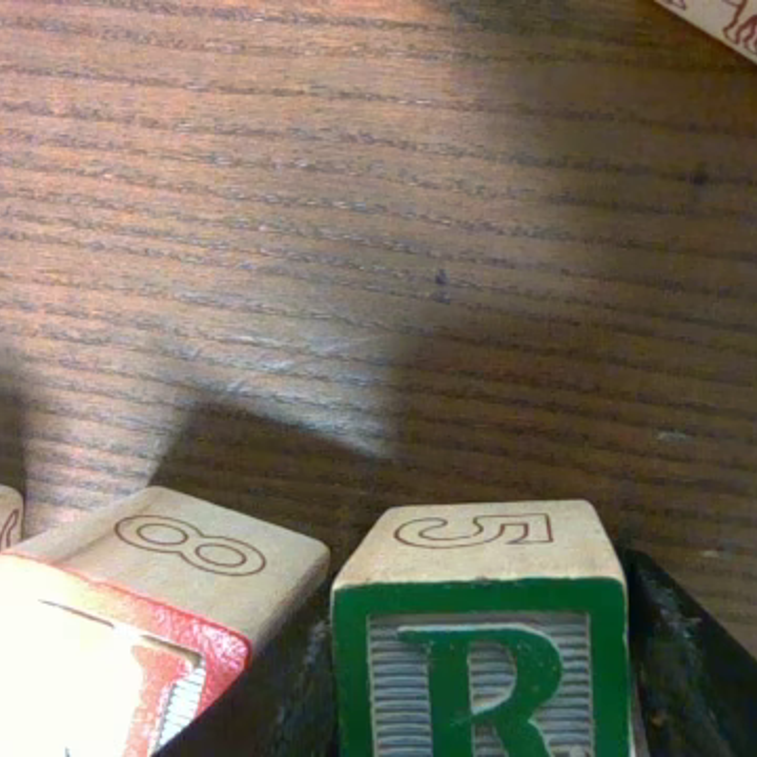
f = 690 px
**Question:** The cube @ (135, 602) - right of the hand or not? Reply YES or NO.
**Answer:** NO

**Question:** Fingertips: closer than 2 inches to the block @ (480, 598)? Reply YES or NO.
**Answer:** YES

